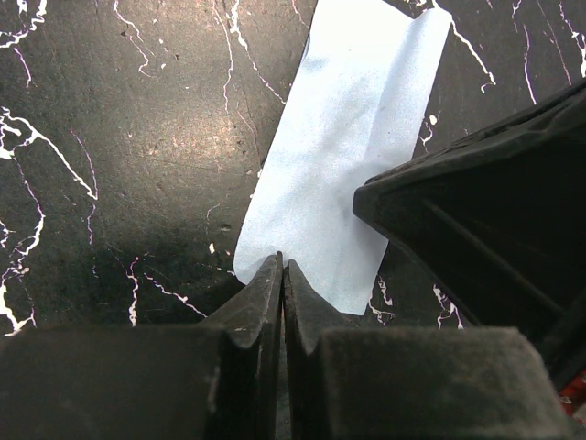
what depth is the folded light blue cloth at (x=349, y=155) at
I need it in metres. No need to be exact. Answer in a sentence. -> The camera is separated from the folded light blue cloth at (x=349, y=155) by 0.16m.
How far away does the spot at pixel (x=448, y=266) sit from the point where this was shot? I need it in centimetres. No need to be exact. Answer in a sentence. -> Measured from the camera, the spot at pixel (x=448, y=266) is 12cm away.
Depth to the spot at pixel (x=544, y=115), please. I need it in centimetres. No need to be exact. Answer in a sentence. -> The range from the camera to the spot at pixel (x=544, y=115) is 8cm.
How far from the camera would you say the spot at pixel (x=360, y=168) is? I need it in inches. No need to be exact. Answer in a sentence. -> From where the picture was taken, the spot at pixel (x=360, y=168) is about 6in away.
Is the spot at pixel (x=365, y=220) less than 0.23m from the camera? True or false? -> true
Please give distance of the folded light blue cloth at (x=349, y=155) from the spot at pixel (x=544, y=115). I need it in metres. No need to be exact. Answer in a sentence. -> The segment joining the folded light blue cloth at (x=349, y=155) and the spot at pixel (x=544, y=115) has a length of 0.09m.
